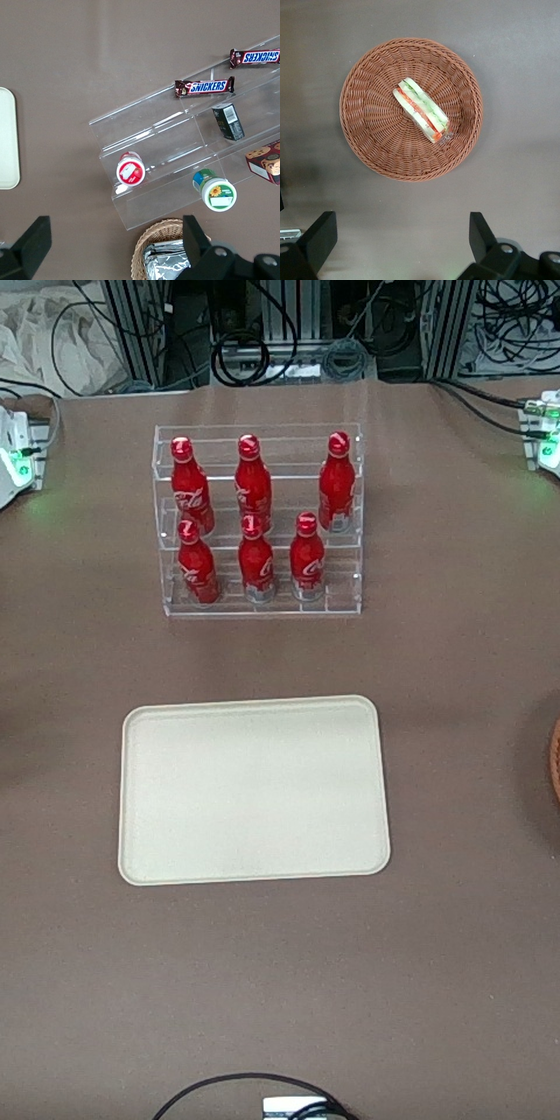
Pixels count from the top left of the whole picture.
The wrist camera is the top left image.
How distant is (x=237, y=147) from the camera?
51.5cm

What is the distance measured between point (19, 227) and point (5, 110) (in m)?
0.309

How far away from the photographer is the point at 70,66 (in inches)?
22.00

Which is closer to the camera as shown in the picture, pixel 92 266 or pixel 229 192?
pixel 229 192

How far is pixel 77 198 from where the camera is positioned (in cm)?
60.6

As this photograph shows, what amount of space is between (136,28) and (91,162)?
0.344 meters

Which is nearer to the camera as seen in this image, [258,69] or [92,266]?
[258,69]

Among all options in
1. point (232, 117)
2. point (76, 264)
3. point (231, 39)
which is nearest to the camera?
point (232, 117)

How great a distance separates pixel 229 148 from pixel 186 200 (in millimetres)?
149

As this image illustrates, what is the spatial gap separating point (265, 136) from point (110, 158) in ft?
1.216

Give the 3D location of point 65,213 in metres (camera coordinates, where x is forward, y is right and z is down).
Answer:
(0.610, -0.198, 0.194)

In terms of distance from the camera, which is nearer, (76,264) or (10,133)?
(10,133)

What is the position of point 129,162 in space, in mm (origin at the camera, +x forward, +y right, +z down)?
(401, -18, 40)

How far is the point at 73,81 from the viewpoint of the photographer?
564 mm

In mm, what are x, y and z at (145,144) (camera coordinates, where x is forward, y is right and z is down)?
(587, 14, 11)

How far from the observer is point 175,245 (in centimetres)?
56.1

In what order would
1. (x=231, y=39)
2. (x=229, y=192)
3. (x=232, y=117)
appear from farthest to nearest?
(x=231, y=39), (x=232, y=117), (x=229, y=192)

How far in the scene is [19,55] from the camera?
0.553m

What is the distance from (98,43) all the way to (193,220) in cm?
52.0

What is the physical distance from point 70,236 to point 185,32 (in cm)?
59.7

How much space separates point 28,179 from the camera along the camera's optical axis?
0.593 meters

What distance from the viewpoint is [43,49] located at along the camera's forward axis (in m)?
0.551

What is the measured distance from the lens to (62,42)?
0.550 meters
